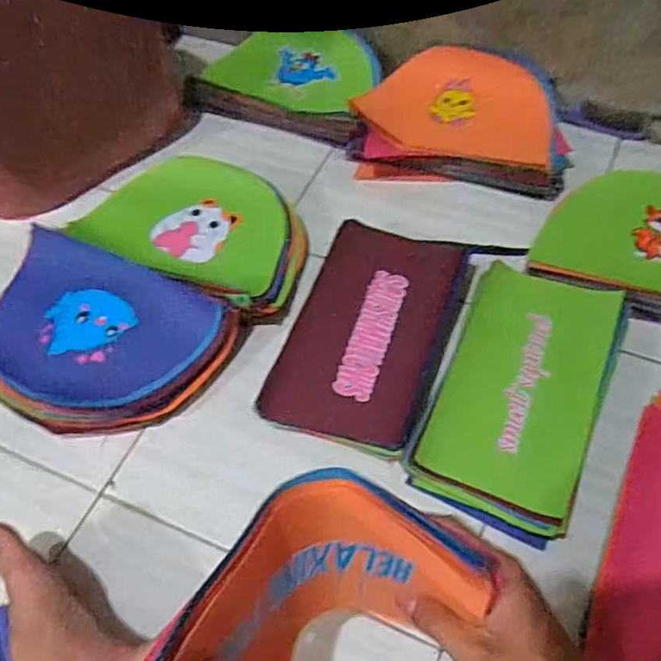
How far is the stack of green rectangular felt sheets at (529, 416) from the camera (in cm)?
68.0
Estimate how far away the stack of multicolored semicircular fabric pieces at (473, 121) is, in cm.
90.7
